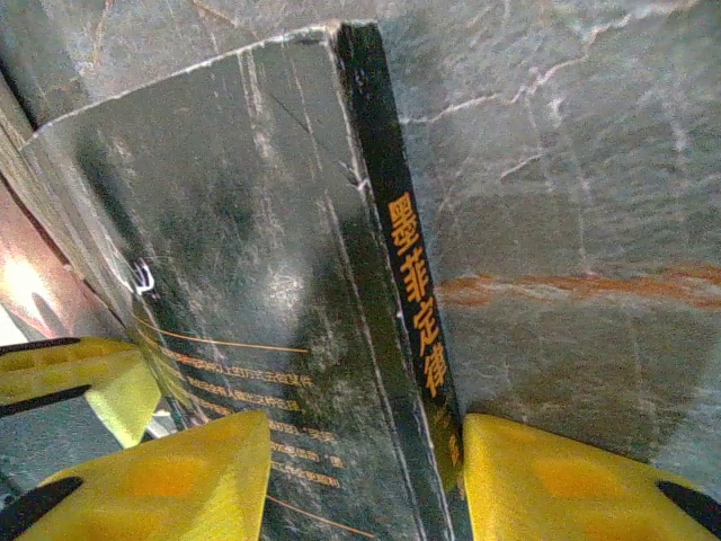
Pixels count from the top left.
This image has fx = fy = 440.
Operator: Left or right of the gripper: the dark book?
Robot: left
Operator: What's the z-distance of the dark book from the camera? (in centimeters)
Robot: 7.7 centimetres
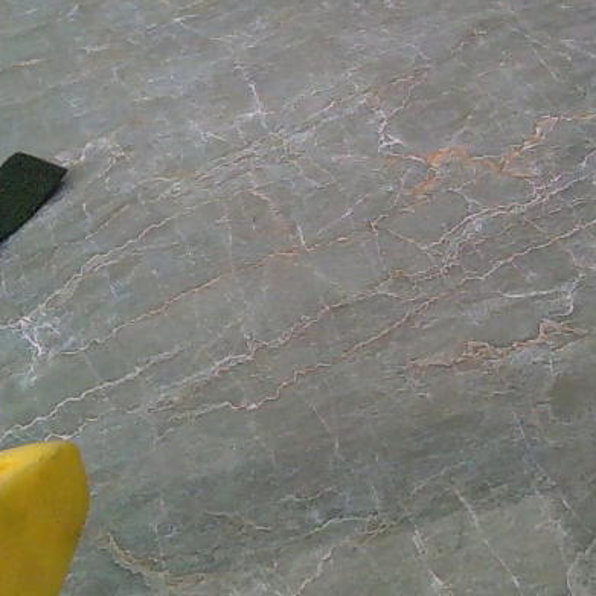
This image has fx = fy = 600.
Operator: Left or right of the gripper: the short black webbing strap at (20, 186)?
Robot: left
Operator: What's the z-distance of the short black webbing strap at (20, 186) from the camera? (in centimeters)
Robot: 23.0 centimetres
